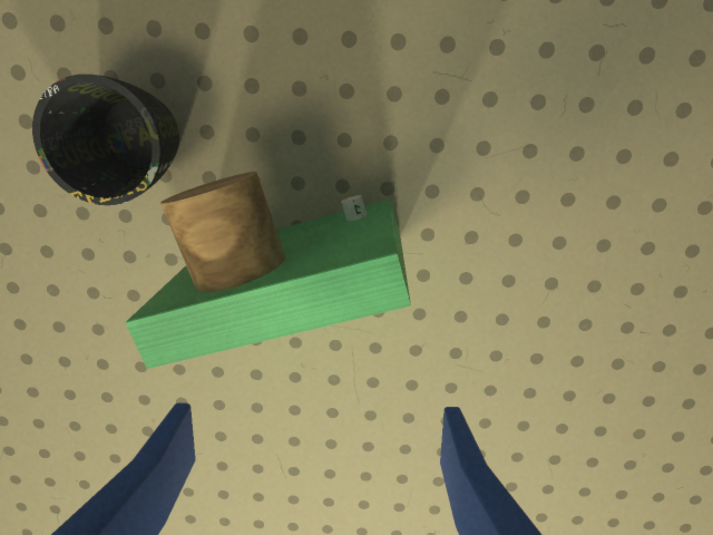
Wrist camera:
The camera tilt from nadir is 20°.
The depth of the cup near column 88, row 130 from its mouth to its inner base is 47 mm.
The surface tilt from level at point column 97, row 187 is 84°.
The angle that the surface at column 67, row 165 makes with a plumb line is 6°.
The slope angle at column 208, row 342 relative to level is 0°.
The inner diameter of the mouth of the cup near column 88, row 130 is 55 mm.
